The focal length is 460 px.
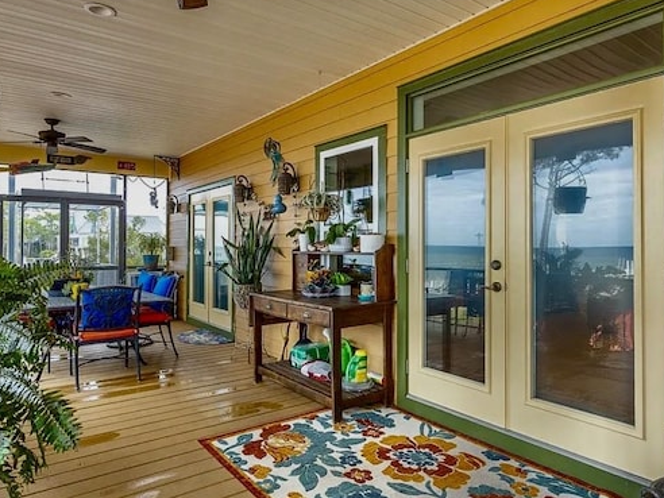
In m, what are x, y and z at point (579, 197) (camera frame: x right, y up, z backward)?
(1.37, 0.29, -2.64)

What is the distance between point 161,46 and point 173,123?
7.62ft

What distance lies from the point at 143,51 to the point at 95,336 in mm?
2482

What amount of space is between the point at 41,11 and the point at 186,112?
238 cm

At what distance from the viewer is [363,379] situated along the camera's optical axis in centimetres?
371

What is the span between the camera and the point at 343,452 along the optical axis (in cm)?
283

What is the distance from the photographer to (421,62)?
342 centimetres

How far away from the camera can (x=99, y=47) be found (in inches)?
133

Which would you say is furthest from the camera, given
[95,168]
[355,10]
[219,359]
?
[95,168]

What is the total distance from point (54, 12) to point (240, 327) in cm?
400

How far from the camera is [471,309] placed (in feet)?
10.5

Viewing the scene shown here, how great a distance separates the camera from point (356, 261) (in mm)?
4081

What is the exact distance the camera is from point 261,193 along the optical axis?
5.41 meters

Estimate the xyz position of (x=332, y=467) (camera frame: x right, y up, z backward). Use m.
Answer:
(0.00, -1.24, -2.64)

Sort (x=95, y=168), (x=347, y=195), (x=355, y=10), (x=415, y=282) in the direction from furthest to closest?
(x=95, y=168) > (x=347, y=195) > (x=415, y=282) > (x=355, y=10)

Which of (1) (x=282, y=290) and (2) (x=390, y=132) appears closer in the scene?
(2) (x=390, y=132)

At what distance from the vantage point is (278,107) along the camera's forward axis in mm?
4980

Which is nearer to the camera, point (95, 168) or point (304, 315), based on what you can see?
point (304, 315)

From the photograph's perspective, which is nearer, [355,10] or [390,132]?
[355,10]

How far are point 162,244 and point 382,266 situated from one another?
5478 mm

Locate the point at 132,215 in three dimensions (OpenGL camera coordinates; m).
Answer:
(-3.52, 0.60, -7.91)

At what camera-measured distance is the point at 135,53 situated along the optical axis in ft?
11.4

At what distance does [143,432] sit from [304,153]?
290 centimetres
